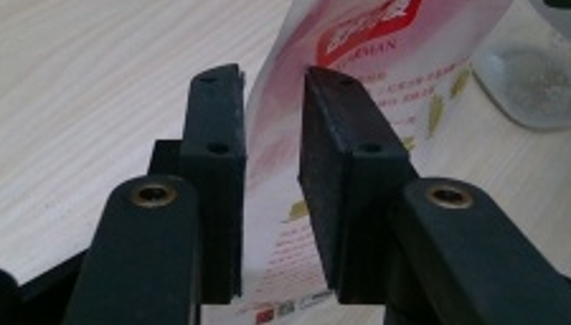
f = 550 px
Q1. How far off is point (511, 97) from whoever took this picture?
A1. 35.3 cm.

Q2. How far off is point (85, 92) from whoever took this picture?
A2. 30.0 cm.

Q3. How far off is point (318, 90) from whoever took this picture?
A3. 10.7 cm.

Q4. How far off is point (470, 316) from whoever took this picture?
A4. 5.9 cm.

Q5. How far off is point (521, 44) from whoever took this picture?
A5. 33.3 cm.

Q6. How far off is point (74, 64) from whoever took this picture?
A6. 30.9 cm.

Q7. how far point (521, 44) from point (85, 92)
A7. 25.6 cm.

